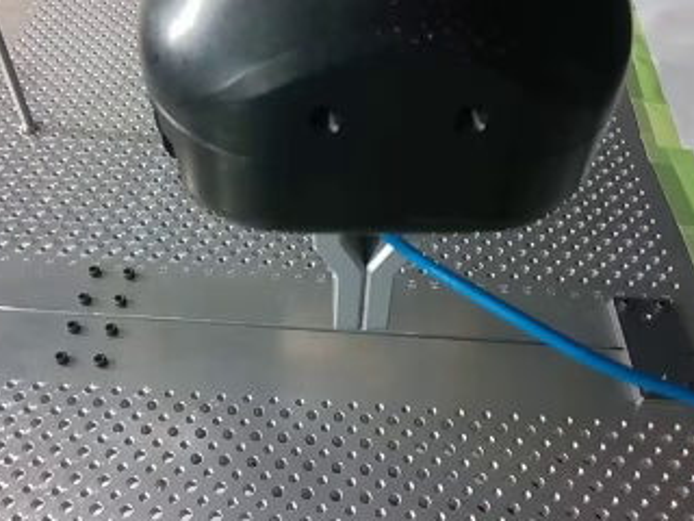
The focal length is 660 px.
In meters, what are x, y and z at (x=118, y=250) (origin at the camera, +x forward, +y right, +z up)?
(0.586, -0.206, 0.009)

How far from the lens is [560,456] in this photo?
0.478 metres

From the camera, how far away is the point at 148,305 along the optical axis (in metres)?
0.547

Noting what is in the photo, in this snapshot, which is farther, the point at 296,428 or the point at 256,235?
the point at 256,235

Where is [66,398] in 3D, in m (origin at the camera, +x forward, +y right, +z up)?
(0.483, -0.211, -0.103)

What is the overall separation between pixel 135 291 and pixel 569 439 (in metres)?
0.365

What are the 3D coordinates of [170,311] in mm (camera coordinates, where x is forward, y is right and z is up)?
(543, -148, -43)

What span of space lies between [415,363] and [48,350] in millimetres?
291

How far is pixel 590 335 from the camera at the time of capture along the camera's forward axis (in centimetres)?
55.4

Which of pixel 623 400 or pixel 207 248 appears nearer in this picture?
pixel 623 400

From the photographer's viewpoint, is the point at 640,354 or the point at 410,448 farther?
the point at 640,354

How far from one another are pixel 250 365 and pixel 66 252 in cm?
20.8

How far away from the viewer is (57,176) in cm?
64.6

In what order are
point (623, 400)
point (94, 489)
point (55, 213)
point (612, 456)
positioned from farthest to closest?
1. point (55, 213)
2. point (623, 400)
3. point (612, 456)
4. point (94, 489)

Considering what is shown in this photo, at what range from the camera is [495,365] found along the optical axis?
528 mm

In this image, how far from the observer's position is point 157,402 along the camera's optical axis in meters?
0.487

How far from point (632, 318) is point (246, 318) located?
32.2 centimetres

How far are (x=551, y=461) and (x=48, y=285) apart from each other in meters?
0.427

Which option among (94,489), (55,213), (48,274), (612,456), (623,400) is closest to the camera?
(94,489)

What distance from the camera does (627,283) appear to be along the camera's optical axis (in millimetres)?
595

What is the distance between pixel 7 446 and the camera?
1.494ft

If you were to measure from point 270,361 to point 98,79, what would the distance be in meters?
0.441

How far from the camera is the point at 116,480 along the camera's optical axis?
0.444m
